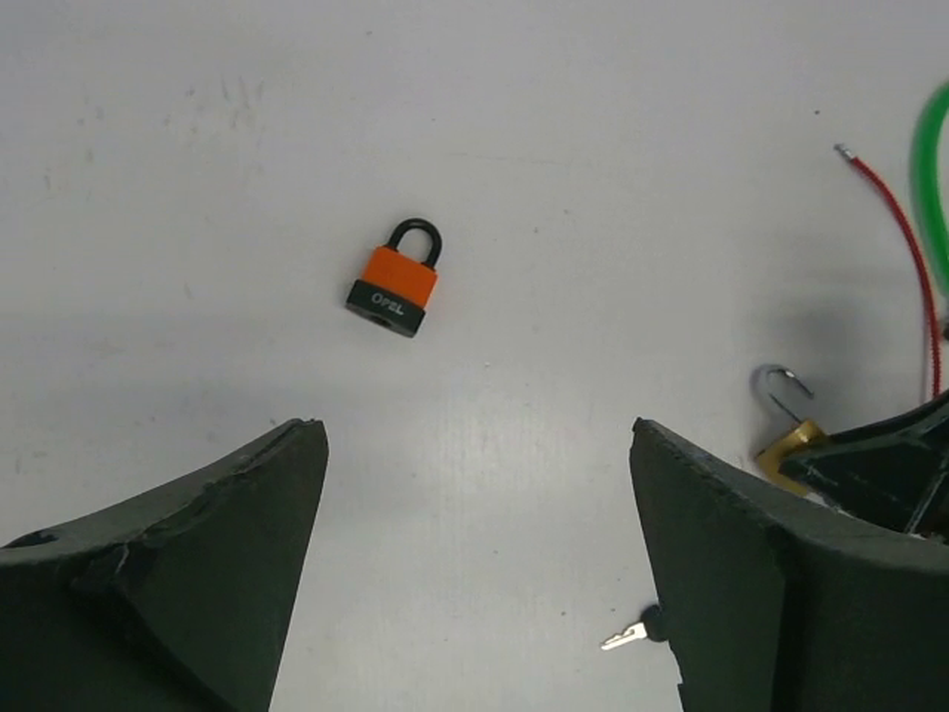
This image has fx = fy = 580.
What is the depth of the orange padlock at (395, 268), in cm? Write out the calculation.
True size ≈ 4.1 cm
Endpoints: (371, 256), (433, 288)
Size in pixels = √((433 − 371)² + (288 − 256)²) = 70 px
Depth = focal length × true size ÷ size in pixels = 580 × 4.1 ÷ 70 = 34.0 cm
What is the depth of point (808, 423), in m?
0.416
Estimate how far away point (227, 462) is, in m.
0.110
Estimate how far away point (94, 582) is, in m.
0.063
